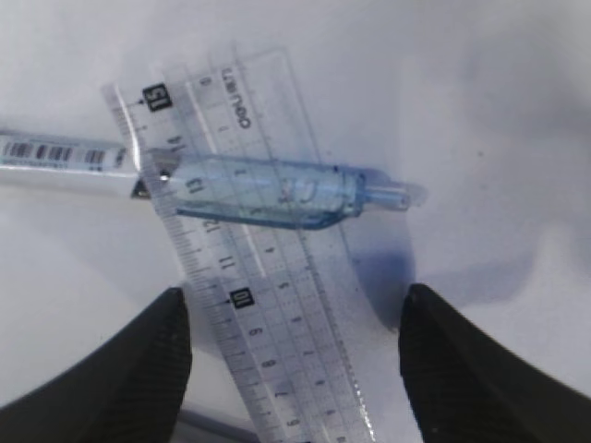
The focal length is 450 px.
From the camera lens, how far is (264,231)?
0.109 metres

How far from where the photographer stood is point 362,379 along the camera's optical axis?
130 millimetres

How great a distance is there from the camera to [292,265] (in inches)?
4.47

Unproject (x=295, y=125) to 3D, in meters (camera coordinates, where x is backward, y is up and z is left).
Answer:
(-0.106, 0.018, 0.000)

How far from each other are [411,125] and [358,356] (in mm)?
66

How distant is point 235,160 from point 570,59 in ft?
0.254

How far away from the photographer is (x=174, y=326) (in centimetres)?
10.2

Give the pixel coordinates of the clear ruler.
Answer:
(276, 305)

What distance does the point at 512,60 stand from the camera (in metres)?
0.101

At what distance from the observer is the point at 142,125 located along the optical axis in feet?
0.325

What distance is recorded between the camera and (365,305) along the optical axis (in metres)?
0.122

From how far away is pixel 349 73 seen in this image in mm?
102

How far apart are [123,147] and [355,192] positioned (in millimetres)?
55

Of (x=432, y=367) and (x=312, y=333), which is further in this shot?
(x=312, y=333)

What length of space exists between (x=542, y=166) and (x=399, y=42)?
46 mm

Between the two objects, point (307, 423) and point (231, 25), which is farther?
point (307, 423)

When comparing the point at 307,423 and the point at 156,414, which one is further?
the point at 307,423

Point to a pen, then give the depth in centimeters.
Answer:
[276, 190], 10.3 centimeters

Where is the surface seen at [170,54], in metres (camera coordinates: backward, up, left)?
(-0.100, 0.033, 0.028)
